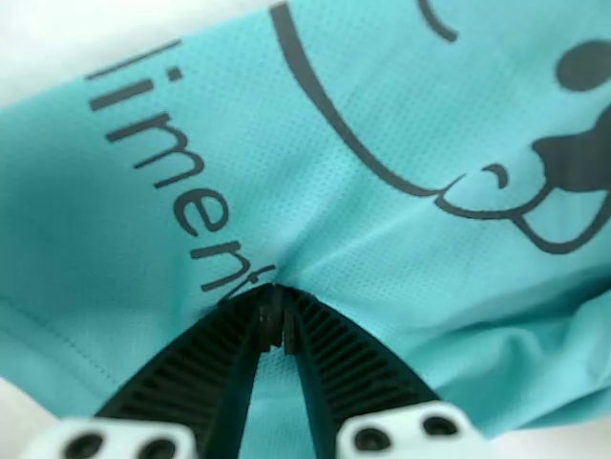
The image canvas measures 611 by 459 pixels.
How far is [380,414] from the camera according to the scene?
0.257ft

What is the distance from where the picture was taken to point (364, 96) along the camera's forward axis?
9.9cm

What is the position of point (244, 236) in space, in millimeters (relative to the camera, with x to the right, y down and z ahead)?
(-16, 2, 116)

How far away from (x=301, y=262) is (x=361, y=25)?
0.205 ft

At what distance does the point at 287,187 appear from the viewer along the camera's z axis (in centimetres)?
11.0

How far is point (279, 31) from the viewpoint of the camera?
9.2 cm

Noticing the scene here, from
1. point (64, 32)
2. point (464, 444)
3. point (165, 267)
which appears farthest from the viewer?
point (165, 267)

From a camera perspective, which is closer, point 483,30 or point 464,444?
point 464,444

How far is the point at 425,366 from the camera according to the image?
14.5 centimetres

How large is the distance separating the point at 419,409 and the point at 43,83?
0.10 metres

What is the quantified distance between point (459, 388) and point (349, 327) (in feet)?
0.21

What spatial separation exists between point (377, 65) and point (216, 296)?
7.6cm

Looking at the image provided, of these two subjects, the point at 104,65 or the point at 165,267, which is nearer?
the point at 104,65

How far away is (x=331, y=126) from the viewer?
10.3cm

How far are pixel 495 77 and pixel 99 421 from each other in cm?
10.8

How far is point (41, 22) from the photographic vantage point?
0.297ft

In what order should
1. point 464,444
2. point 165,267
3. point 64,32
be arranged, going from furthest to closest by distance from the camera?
point 165,267 → point 64,32 → point 464,444

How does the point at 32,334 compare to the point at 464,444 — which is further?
the point at 32,334

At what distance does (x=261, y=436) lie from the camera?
155 mm

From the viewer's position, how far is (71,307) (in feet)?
0.40

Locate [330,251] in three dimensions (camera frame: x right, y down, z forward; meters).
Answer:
(0.007, 0.006, 0.121)

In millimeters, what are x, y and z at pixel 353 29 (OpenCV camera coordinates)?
(10, -43, 92)

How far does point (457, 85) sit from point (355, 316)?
0.236ft
